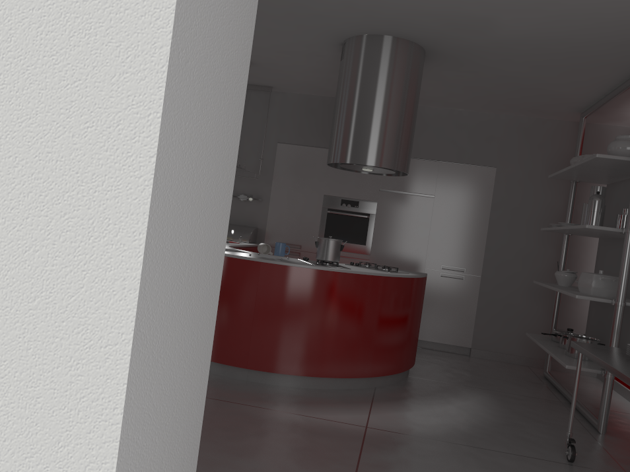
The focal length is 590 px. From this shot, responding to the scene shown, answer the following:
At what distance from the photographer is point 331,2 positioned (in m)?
3.77

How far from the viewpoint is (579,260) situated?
606 cm

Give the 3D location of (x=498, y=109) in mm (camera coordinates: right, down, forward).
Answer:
(1882, -1301, 5996)

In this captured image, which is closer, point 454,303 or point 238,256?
point 238,256

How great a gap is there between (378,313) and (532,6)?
7.50ft

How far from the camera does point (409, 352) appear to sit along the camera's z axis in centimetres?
474

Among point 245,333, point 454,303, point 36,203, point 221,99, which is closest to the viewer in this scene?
point 36,203

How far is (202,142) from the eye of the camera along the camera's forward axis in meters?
0.80

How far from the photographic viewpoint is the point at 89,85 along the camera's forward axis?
682 millimetres

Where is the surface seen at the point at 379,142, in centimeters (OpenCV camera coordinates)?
(47, -68, 426)

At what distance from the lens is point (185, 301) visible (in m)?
0.82

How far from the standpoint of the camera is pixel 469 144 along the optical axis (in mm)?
6241

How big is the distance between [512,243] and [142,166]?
5954 mm

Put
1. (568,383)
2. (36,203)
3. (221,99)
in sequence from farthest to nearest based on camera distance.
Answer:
1. (568,383)
2. (221,99)
3. (36,203)

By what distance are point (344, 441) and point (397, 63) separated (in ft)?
8.66

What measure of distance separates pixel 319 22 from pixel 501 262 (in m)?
3.33

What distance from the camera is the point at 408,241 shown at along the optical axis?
20.8 feet

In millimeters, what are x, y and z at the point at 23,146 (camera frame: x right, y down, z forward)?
(-344, -106, 695)

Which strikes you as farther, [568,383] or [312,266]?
[568,383]

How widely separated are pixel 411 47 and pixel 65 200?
398 centimetres

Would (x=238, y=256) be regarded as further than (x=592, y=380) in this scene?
No

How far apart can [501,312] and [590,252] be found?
1094 millimetres

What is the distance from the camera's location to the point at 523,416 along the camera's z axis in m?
4.21
